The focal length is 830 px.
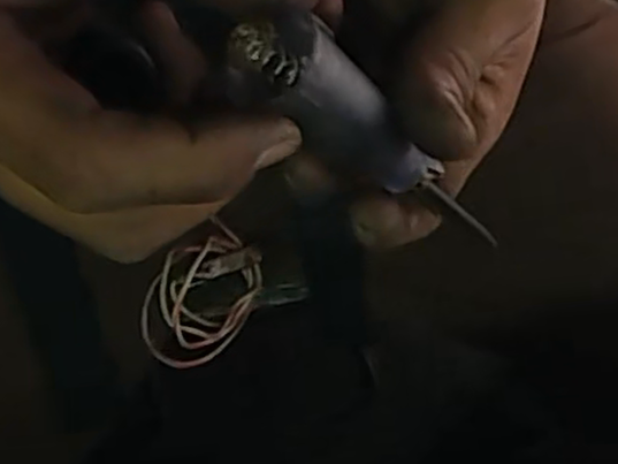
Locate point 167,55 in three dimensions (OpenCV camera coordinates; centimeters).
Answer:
(-3.7, -4.6, 21.8)

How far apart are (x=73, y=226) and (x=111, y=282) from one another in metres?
0.260

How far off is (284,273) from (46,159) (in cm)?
30.8

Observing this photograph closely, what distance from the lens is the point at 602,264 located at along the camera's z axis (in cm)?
45.4

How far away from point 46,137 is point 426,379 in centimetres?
79.3

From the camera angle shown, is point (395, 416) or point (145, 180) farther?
point (395, 416)

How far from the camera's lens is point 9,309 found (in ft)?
1.355

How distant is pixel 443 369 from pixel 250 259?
53.7 cm

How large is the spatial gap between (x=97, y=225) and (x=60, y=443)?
317 mm

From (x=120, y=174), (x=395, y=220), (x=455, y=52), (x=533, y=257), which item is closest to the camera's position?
(x=120, y=174)

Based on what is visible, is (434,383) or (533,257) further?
(434,383)

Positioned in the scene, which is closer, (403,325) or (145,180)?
(145,180)

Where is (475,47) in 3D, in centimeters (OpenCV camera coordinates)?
(4.6, -5.0, 22.7)

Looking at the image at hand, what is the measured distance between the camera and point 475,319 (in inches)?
19.43

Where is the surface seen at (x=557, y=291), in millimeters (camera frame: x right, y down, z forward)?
(140, 34, 470)

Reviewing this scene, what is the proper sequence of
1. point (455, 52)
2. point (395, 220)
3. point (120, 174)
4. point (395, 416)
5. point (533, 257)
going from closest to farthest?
point (120, 174), point (455, 52), point (395, 220), point (533, 257), point (395, 416)

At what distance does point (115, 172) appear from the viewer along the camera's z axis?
167mm

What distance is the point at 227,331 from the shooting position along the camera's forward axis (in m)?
0.400

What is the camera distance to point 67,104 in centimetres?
16.8

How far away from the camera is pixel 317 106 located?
0.652 feet

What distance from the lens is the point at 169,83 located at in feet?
0.704

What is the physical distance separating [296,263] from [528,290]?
5.27 inches

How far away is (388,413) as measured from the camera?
89.9 centimetres
